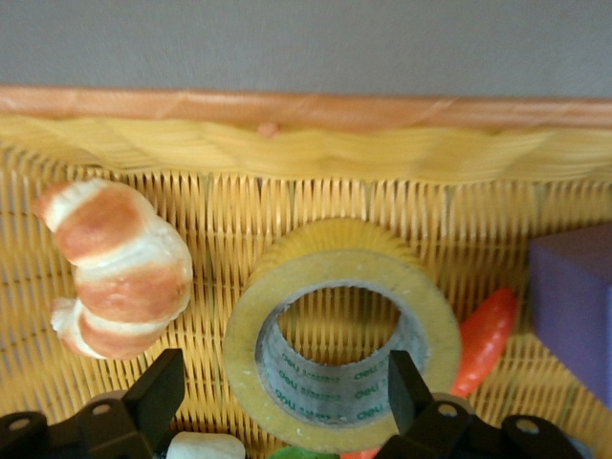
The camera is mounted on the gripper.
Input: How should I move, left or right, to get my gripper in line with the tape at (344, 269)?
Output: Right
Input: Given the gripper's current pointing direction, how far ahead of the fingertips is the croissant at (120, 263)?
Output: Approximately 6 mm
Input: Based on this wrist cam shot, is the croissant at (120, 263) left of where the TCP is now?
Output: Yes
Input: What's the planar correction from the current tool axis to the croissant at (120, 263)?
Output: Left by 74 mm, up by 48 mm
